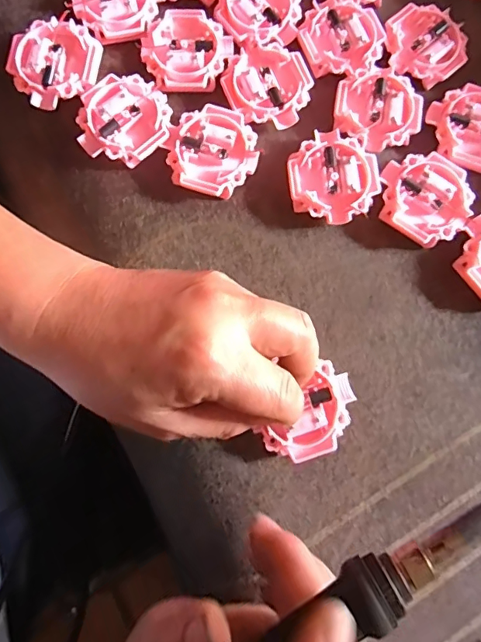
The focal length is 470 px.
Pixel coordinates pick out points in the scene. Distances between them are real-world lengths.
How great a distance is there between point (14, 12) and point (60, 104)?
0.258ft

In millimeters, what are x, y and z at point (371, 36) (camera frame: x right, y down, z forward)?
(83, -180, 265)

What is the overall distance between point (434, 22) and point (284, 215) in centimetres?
16.2

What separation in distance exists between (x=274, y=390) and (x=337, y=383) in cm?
6.4

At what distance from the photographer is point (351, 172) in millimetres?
261

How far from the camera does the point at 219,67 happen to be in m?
0.261

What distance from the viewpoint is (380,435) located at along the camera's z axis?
27.6cm

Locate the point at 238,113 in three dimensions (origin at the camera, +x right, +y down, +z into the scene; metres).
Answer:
(-0.001, -0.124, 0.260)

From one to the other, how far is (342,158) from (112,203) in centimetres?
13.8

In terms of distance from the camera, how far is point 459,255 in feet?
0.898

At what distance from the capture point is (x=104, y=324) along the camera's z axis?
0.205m

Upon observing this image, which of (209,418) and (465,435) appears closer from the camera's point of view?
(209,418)

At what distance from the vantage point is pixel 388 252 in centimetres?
27.7

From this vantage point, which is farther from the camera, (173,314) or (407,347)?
(407,347)

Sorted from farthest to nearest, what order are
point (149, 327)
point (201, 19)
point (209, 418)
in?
point (201, 19), point (209, 418), point (149, 327)

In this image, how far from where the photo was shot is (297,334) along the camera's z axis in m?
0.219

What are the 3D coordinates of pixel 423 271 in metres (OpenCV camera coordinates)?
(0.109, -0.032, 0.278)

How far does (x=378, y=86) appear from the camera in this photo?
0.264 meters

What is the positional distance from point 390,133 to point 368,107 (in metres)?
0.021

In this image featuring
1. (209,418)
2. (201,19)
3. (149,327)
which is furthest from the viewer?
(201,19)

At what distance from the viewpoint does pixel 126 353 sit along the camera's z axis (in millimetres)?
200

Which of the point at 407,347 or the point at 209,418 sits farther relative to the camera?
the point at 407,347

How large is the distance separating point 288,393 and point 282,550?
0.063 metres
